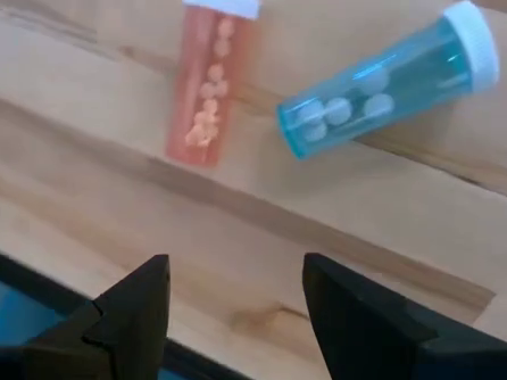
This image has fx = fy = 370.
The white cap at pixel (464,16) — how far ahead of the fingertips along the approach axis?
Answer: 2.4 cm
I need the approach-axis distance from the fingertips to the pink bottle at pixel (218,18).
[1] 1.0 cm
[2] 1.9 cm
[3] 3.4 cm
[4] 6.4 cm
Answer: [4]
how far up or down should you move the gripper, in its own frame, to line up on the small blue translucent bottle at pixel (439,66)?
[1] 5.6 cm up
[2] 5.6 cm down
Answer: [1]
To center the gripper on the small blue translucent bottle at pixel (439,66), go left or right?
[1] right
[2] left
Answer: [1]
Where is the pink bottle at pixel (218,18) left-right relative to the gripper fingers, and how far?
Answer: 0.6 cm to the left
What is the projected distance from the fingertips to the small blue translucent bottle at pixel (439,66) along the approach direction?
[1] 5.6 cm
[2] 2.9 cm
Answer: [2]
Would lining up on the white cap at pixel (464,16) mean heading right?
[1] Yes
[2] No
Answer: [1]
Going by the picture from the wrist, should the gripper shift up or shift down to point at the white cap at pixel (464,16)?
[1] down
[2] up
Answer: [2]
